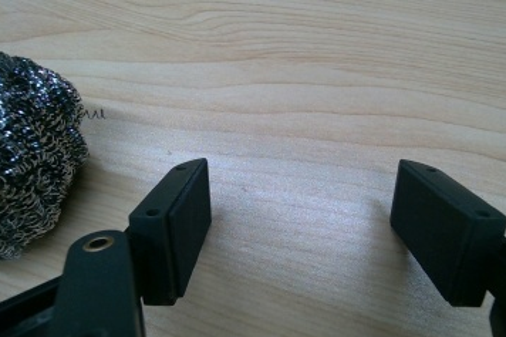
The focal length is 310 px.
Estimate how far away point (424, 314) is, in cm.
9.3
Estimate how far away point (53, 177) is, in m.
0.086
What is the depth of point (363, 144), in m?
0.123
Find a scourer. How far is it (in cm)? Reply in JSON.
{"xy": [22, 150], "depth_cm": 7.7}
